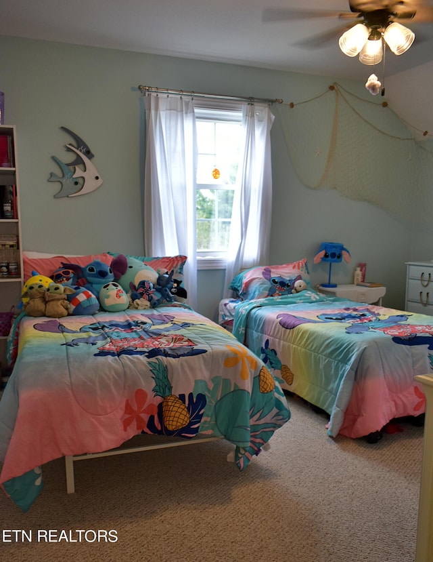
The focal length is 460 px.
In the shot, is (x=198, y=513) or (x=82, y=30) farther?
(x=82, y=30)

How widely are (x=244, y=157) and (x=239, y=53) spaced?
0.81 meters

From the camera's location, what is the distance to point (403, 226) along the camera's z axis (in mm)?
4836

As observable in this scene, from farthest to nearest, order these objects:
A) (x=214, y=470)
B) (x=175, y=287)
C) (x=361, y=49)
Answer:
(x=175, y=287) > (x=361, y=49) > (x=214, y=470)

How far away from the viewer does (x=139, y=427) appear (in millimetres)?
1939

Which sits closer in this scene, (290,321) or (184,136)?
(290,321)

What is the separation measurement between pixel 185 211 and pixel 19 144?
52.4 inches

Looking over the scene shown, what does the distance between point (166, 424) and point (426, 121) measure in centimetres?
392

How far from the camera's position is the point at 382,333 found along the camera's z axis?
2643 millimetres

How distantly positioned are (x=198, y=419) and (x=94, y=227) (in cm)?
213

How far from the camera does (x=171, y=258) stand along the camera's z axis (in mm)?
3605

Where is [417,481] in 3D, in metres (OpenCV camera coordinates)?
(0.90, 0.90, 2.08)

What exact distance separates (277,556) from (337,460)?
78cm

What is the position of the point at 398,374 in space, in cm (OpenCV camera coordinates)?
(100, 51, 253)

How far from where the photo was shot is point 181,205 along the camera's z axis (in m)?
3.79

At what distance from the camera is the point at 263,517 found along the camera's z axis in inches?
72.0

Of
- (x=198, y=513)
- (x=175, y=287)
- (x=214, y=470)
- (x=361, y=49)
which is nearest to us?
(x=198, y=513)

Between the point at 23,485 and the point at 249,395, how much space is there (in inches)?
38.3

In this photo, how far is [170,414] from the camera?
1.97 metres

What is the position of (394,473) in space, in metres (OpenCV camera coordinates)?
(0.83, 0.90, 2.16)

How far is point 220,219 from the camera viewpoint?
13.7 ft

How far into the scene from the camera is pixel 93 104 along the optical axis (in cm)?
358

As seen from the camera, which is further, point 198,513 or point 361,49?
point 361,49
